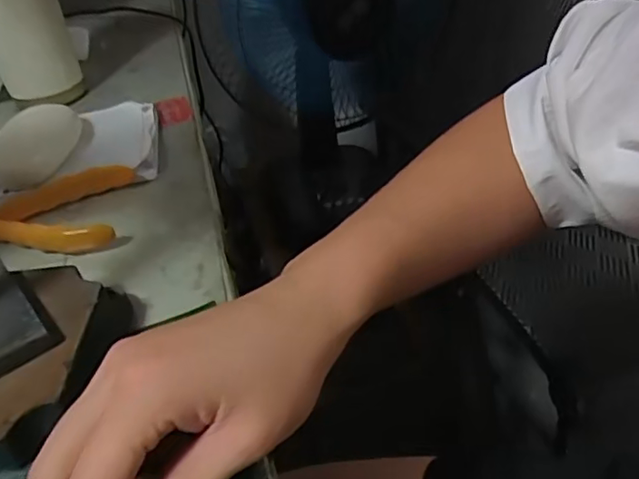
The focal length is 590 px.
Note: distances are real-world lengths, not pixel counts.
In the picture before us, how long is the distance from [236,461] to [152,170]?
0.27 meters

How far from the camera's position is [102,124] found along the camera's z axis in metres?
0.49

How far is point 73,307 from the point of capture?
0.951ft

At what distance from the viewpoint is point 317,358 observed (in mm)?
228

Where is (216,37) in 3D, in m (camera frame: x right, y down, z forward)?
(-0.116, -0.227, 0.663)

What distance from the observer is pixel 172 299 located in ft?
1.09

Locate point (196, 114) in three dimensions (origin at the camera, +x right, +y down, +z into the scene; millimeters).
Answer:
(-107, -109, 515)

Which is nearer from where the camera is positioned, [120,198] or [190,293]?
[190,293]

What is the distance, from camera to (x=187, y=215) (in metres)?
0.40

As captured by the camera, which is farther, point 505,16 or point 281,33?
point 505,16

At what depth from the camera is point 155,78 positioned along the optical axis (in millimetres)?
600

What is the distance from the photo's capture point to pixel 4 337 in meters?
0.27

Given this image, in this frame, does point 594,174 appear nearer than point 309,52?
Yes

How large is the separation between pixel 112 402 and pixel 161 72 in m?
0.48

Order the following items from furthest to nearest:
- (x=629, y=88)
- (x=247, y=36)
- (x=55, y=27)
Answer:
(x=247, y=36)
(x=55, y=27)
(x=629, y=88)

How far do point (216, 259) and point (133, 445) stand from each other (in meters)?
0.17

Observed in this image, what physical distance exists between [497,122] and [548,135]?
3.6 centimetres

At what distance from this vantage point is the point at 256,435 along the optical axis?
8.39 inches

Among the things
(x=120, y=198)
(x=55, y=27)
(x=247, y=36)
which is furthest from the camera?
(x=247, y=36)

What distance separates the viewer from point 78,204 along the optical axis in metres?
0.42

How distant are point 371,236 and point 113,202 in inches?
8.95

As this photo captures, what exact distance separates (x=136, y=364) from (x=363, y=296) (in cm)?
9.5

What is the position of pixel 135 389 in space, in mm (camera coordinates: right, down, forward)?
(-63, 51, 202)
